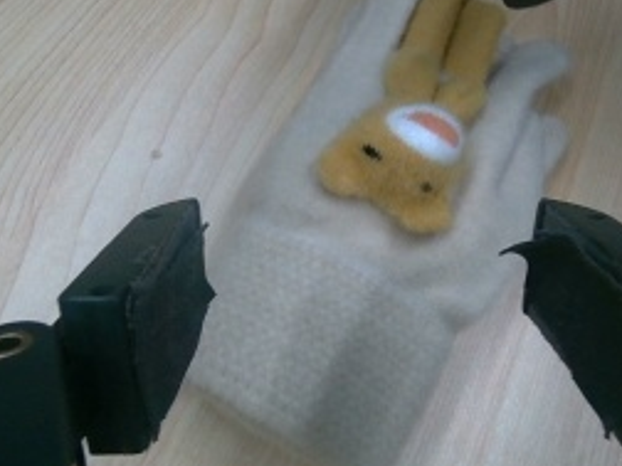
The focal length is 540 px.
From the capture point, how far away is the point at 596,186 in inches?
8.55

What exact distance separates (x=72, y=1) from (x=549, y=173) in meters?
0.215

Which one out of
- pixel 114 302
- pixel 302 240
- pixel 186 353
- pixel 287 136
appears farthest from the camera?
pixel 287 136

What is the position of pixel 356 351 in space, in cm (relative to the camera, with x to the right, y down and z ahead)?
(1.2, 3.2, 14.2)

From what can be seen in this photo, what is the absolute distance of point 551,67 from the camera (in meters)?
0.215

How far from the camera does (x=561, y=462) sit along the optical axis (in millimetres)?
170

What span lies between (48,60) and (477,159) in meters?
0.175

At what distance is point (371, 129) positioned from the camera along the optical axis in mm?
152

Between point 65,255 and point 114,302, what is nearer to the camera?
point 114,302

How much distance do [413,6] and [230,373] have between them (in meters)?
0.152

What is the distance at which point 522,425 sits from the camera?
0.174 meters

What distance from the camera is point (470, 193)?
6.45 inches

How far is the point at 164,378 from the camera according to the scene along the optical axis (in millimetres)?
82

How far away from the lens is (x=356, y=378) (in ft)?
0.463

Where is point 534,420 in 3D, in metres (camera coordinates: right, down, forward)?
(0.075, 0.063, 0.176)

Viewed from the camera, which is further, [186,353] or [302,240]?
[302,240]

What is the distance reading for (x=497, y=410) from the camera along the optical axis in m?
0.176

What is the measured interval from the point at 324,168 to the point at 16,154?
12.5 cm

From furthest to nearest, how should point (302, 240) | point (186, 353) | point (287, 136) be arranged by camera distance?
point (287, 136), point (302, 240), point (186, 353)

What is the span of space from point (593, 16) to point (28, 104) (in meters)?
0.259

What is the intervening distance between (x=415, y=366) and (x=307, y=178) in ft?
0.202

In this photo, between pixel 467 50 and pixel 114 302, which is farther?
pixel 467 50

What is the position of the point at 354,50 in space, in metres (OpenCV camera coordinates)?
(0.016, -0.067, 0.198)
